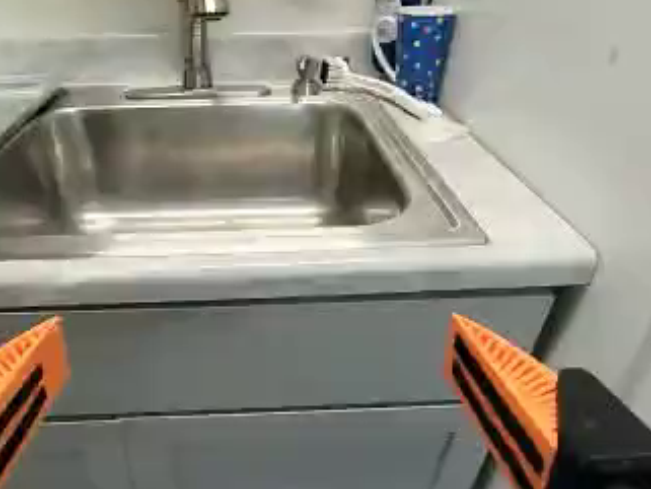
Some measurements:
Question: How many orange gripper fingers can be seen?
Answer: Two

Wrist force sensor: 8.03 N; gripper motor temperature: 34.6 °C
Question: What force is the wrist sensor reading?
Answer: 8.03 N

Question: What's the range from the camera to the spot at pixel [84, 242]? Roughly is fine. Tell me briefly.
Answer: Its depth is about 42 cm.

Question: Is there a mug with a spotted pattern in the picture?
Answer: Yes, there is.

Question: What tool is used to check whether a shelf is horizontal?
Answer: A spirit level

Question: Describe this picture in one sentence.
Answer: A stainless steel sink is set into a pale countertop above grey cabinets, with a brush and a blue patterned mug near the back right corner and orange gripper fingers in the foreground.

